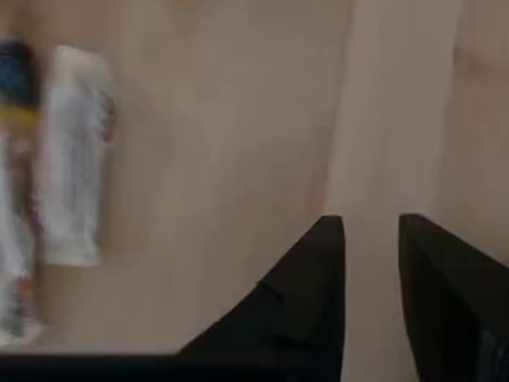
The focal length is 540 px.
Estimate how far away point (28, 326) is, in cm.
19.8
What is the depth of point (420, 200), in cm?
22.3
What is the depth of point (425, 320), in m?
0.086
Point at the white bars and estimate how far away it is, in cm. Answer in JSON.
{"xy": [79, 168], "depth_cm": 20.2}
